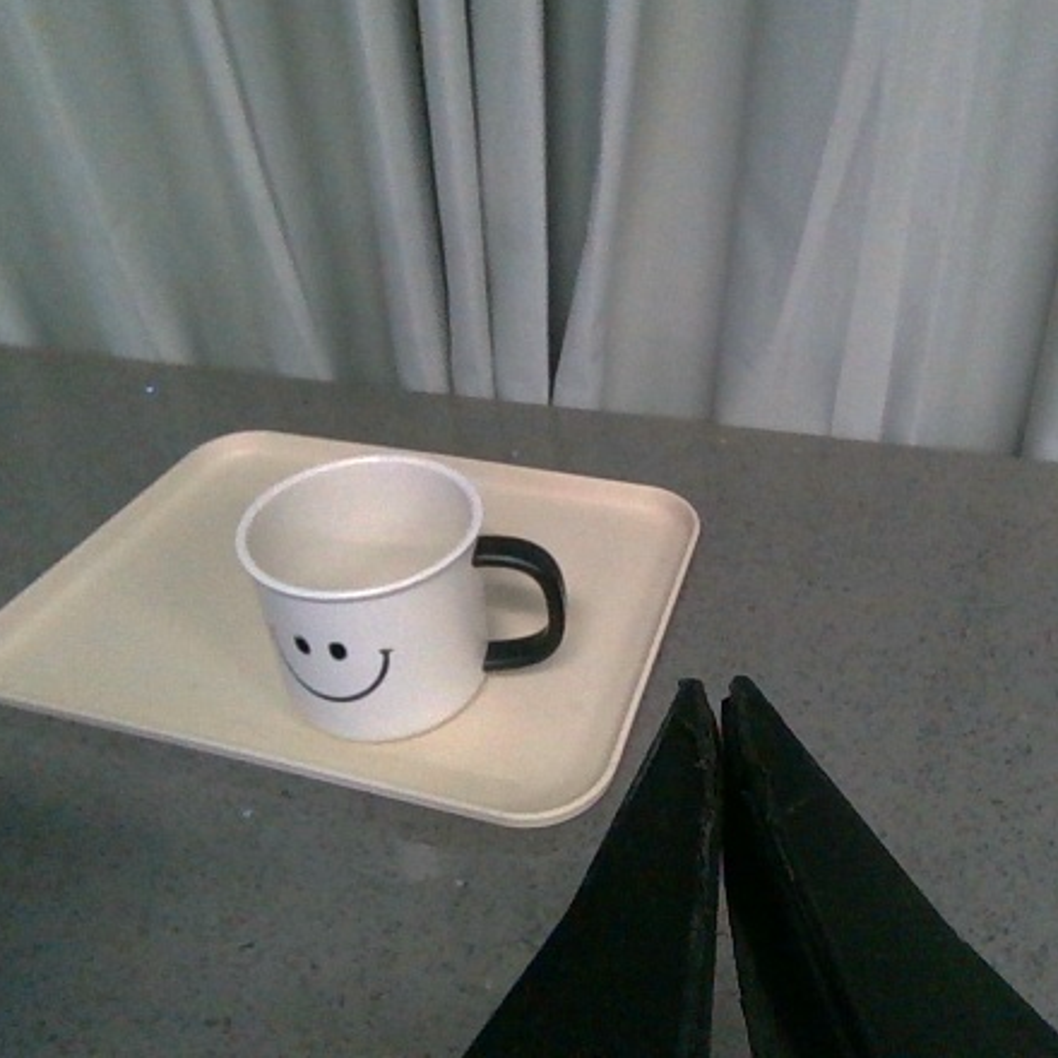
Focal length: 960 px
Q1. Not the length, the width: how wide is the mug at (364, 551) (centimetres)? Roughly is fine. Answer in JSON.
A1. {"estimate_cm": 10}

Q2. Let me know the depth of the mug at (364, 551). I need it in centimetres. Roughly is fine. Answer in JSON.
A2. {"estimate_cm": 43}

